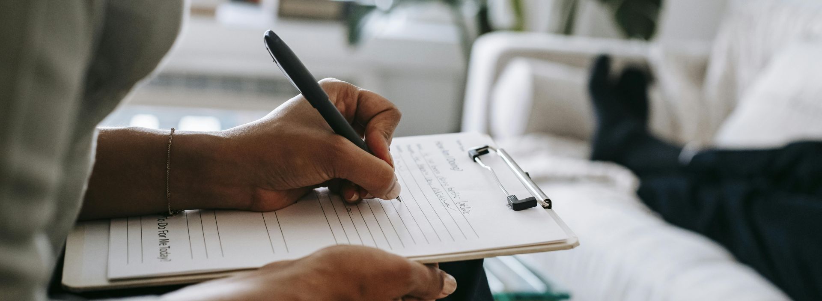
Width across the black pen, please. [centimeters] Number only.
1.3

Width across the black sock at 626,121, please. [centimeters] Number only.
9.5

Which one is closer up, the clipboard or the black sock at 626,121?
clipboard

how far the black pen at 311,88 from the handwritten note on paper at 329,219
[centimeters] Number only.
8.5

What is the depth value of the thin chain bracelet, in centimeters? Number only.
52.2

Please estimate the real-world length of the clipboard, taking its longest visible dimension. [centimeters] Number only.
28.9

